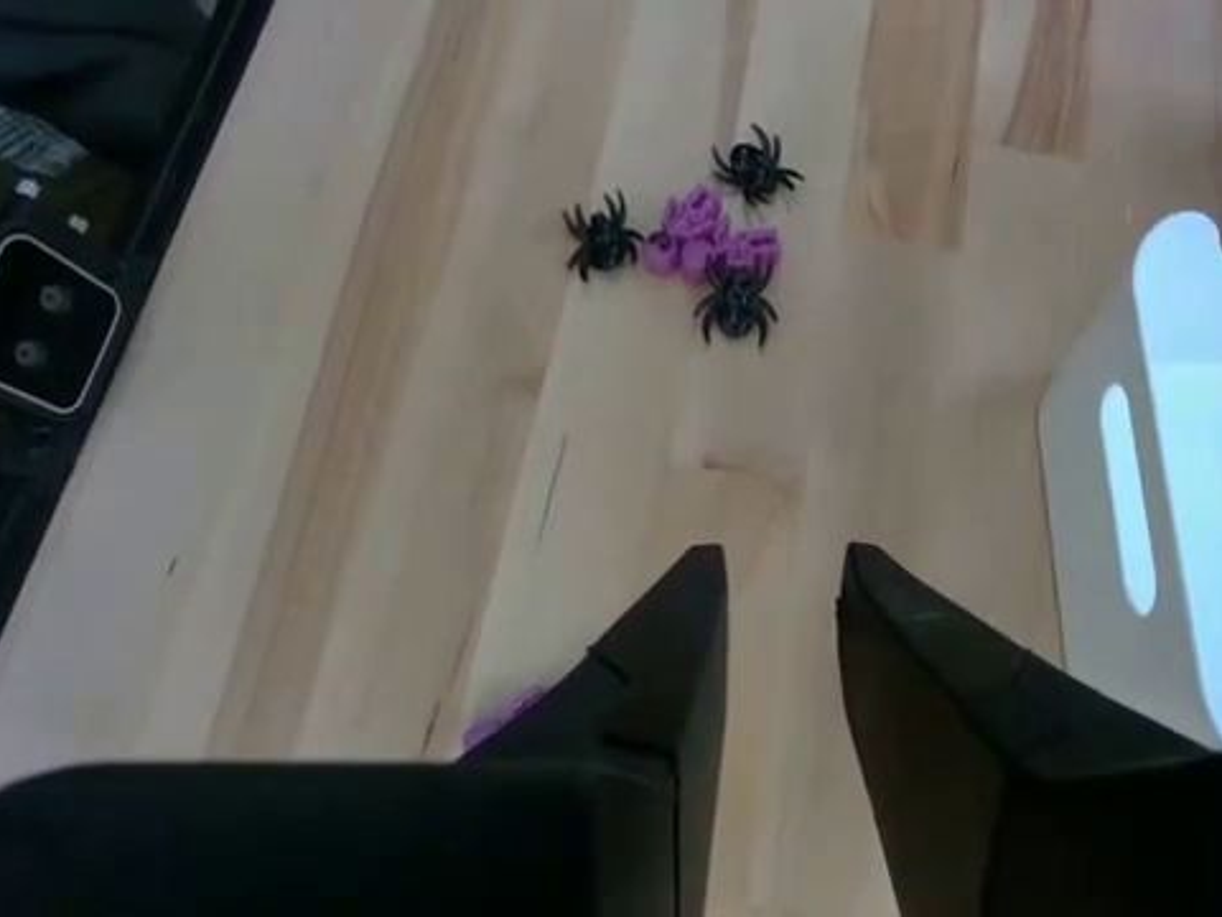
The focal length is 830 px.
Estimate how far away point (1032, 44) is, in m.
0.320
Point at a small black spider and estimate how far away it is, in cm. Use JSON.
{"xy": [752, 169], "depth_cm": 29.7}
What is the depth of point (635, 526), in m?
0.258
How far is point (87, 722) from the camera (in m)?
0.236
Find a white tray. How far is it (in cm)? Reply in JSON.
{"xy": [1202, 434], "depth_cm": 26.7}
